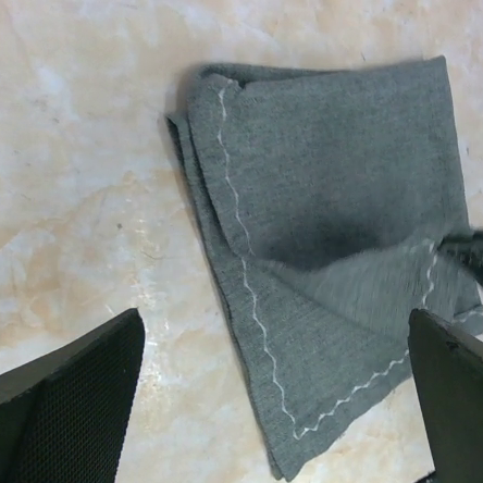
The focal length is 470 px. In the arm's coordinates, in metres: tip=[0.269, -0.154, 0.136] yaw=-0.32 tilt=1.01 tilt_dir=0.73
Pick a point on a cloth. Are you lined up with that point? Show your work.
Cloth: pixel (318, 149)
Where the gripper would land if it went straight down: (127, 288)
Offset right in the picture ≈ 0.122 m
Offset up in the picture ≈ 0.086 m
Picture right, in the arm's axes = (cos(yaw), sin(yaw)) = (cos(-0.32), sin(-0.32)) = (0.949, -0.315)
Picture up, in the arm's axes = (-sin(yaw), cos(yaw)) = (0.315, 0.949)
Move = offset right * picture right + offset up * picture up = 0.122 * (0.949, -0.315) + 0.086 * (0.315, 0.949) = (0.143, 0.043) m
New position = tip + move = (0.269, -0.154) + (0.143, 0.043) = (0.412, -0.111) m
Length of the move = sqrt(0.143^2 + 0.043^2) = 0.149 m
Lined up (within 0.02 m)? 0.149 >= 0.02, so no
